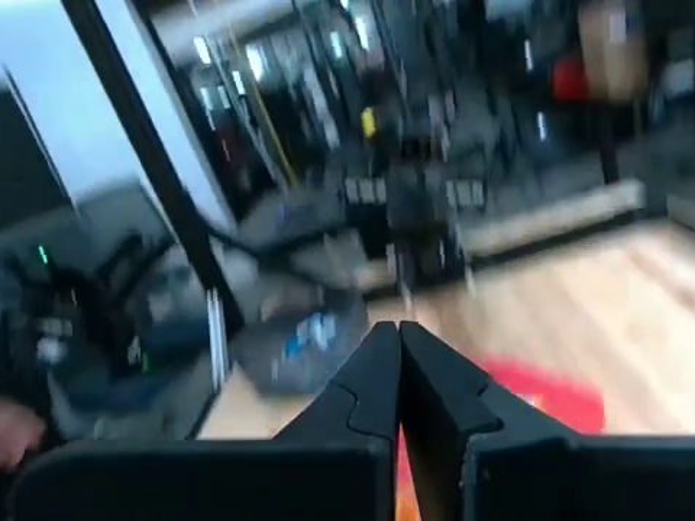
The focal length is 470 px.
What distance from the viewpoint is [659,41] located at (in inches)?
80.32

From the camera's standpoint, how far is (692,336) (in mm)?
479

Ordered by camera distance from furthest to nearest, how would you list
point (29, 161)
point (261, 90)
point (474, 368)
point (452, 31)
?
point (261, 90) → point (452, 31) → point (29, 161) → point (474, 368)

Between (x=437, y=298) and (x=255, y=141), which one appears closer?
(x=437, y=298)

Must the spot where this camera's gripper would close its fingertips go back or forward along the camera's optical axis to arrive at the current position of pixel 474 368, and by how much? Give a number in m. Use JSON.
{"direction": "back", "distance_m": 0.029}

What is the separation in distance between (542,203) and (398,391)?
11.280 ft

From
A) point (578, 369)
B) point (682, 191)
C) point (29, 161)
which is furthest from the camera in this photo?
point (682, 191)

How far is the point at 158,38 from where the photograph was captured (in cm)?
347.7

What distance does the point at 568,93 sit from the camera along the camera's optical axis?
2892 mm

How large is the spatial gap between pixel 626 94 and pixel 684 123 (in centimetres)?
143.1

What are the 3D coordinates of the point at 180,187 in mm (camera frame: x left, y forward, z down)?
(267, 753, -117)

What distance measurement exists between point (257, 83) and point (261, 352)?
3172mm

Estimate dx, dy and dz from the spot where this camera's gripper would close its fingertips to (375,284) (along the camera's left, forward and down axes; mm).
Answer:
(-38, 738, 25)

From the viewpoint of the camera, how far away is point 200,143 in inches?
145.27

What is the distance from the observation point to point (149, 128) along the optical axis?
72.0cm

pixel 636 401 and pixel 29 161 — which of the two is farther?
pixel 29 161

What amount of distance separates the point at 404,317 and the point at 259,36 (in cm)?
320.7

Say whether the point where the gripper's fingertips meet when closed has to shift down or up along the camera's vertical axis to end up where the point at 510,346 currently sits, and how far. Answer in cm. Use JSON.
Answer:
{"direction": "down", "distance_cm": 8.8}

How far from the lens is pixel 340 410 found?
0.213 ft

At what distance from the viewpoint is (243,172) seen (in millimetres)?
3740

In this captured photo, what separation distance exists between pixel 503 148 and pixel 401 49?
3.425 feet

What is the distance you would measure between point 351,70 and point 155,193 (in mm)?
2922

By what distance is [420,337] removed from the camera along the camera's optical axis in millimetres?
95

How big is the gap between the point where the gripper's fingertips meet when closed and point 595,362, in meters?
0.474

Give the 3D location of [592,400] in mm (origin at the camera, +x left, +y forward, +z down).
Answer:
(-198, 372, 113)

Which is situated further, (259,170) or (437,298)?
(259,170)

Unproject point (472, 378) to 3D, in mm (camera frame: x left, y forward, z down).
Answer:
(-20, 75, 19)
